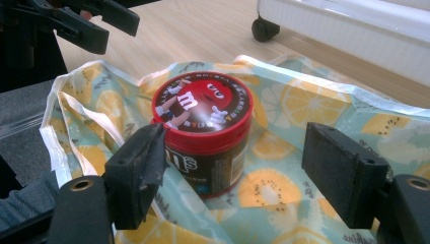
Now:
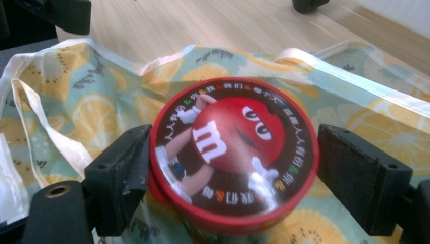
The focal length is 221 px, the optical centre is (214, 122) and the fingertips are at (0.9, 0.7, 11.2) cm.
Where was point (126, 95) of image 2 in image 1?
[128, 97]
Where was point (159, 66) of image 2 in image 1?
[152, 79]
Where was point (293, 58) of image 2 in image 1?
[241, 60]
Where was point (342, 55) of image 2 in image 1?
[285, 64]
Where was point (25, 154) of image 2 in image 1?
[65, 138]
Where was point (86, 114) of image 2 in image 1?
[104, 101]
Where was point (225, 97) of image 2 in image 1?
[197, 80]
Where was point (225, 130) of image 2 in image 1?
[197, 95]
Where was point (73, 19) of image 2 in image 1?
[96, 43]
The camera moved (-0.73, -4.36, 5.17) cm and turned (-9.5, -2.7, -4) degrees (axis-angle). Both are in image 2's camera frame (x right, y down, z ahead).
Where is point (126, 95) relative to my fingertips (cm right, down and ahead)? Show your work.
In image 1: (128, 97)
Lens distortion: small
Without the rotation = (128, 97) rotated by (9.5, 2.7, 4) degrees = (140, 54)
Disparity in y = 54 - 95 = -41 px
Pixels from centre = 54 - 122 = -68 px
Depth = (focal length * move down - pixels from centre * move ahead) / disparity = (221 * (-4.36) - (-68) * 5.17) / (-41) = (-963.56 - (-351.56)) / (-41) = -612 / (-41) = 14.9 cm
Right of the camera = (x - centre x) * depth / focal length = (126 - 214) * 14.9 / 221 = -5.9 cm
Down from the camera = (y - centre y) * depth / focal length = (95 - 122) * 14.9 / 221 = -1.8 cm
From the fingertips = (right, down, depth) - fingertips = (-5.9, -1.8, 14.9) - (0.9, 0.7, 11.2) = (-6.8, -2.5, 3.7) cm
Is that point where the fingertips would close? no
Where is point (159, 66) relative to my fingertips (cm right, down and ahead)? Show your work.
In image 1: (152, 79)
Lens distortion: small
Without the rotation = (152, 79) rotated by (9.5, 2.7, 4) degrees = (165, 36)
Disparity in y = 36 - 66 = -30 px
Pixels from centre = 36 - 122 = -86 px
Depth = (focal length * move down - pixels from centre * move ahead) / disparity = (221 * (-4.36) - (-86) * 5.17) / (-30) = (-963.56 - (-444.62)) / (-30) = -518.94 / (-30) = 17.3 cm
Right of the camera = (x - centre x) * depth / focal length = (159 - 214) * 17.3 / 221 = -4.3 cm
Down from the camera = (y - centre y) * depth / focal length = (66 - 122) * 17.3 / 221 = -4.4 cm
From the fingertips = (right, down, depth) - fingertips = (-4.3, -4.4, 17.3) - (0.9, 0.7, 11.2) = (-5.2, -5.1, 6.1) cm
Is that point where the fingertips would close? no
